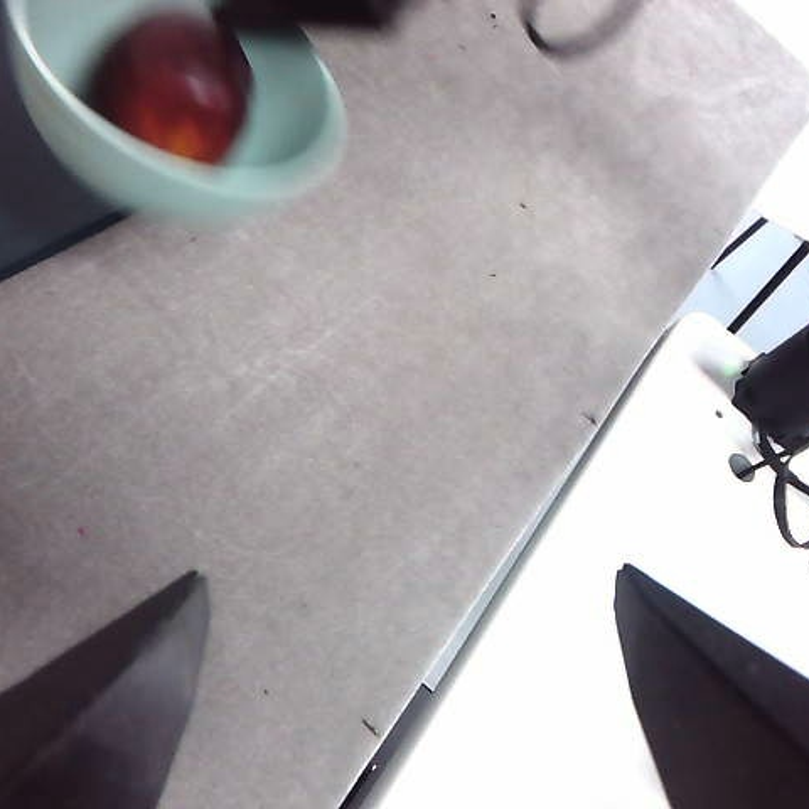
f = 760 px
What forward advance puts the fingertips level with the bowl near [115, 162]? Use a full sentence.
Answer:
To be level with the bowl, the gripper must still advance 7 inches.
Work out how much the end effector should move sideways and vertically to point at the plum. Use a full sentence.
Answer:
In the plane normal to the approach direction, the tool must move to align with the plum by 4 inches to the left and 3 inches up.
How far does the TCP still need to travel forward to reach the level of the plum? Use a full sentence.
Answer:
Only counting the approach direction, the plum is forward of the fingertip plane by 8 inches.
Relative to my fingertips, how far to the side is the bowl? Use a full sentence.
Answer:
In the left-right direction, the bowl is displaced from the claw by 4 inches to the left.
